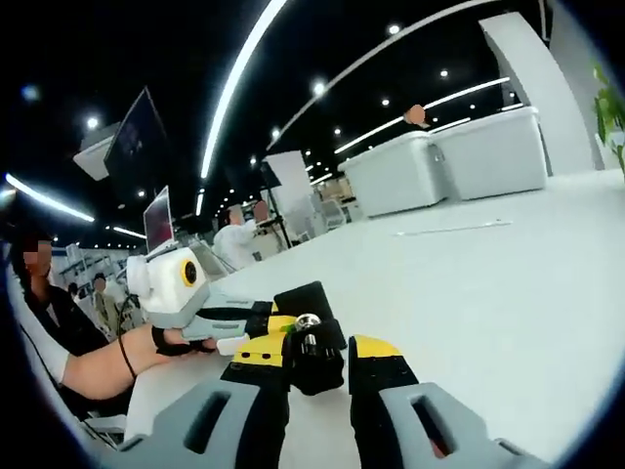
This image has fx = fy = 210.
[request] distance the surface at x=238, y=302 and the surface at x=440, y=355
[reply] Approx. 202 millimetres.
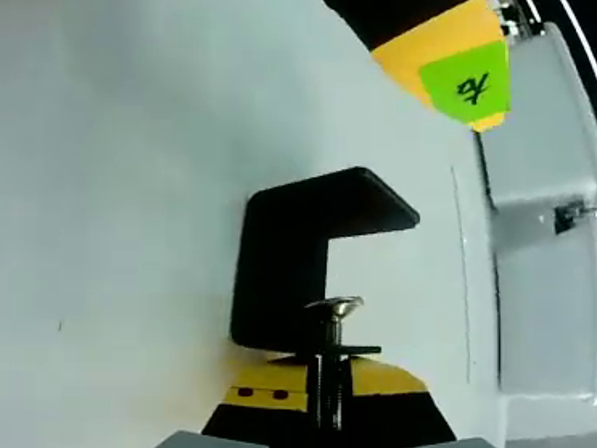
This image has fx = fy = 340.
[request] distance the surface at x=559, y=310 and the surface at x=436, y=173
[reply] Approx. 466 millimetres.
